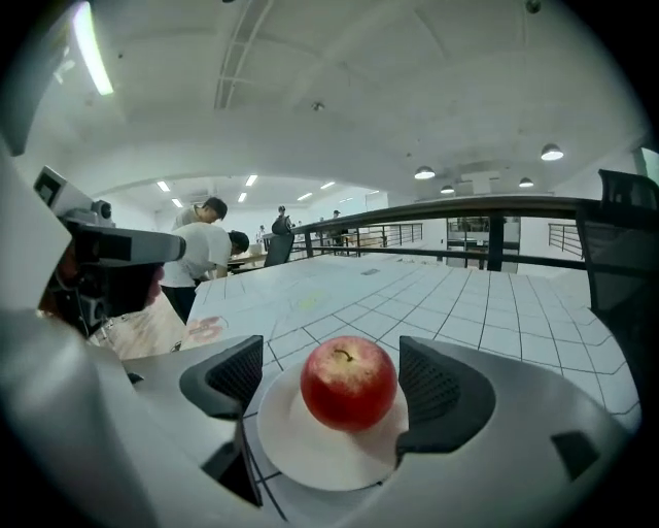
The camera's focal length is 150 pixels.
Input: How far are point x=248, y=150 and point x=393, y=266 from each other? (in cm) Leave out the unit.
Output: 304.9
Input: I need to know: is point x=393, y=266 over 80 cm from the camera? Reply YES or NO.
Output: NO.
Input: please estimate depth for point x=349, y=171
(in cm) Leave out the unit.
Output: 362.7
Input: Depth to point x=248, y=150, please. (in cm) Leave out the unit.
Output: 222.9
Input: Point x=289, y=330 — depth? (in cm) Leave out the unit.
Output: 27.4
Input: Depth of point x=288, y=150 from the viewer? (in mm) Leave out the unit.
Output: 2647
